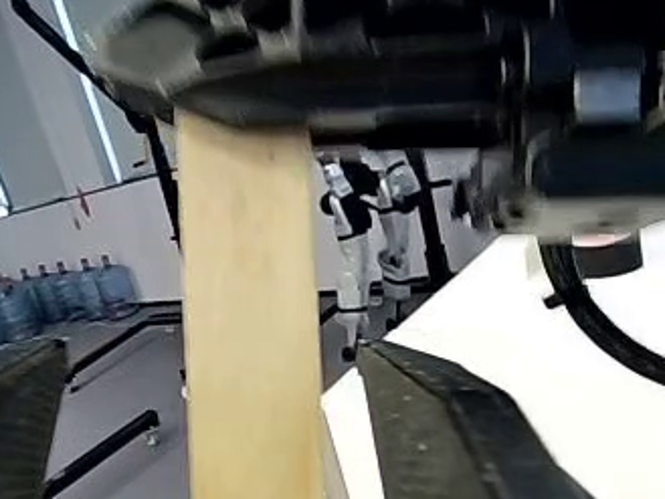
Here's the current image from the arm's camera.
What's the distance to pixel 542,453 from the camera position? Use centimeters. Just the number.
6.8
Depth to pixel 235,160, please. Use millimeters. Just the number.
130
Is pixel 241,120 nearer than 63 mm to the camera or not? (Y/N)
N.
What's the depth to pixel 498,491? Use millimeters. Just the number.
64
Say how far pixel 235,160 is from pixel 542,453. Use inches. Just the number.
3.3
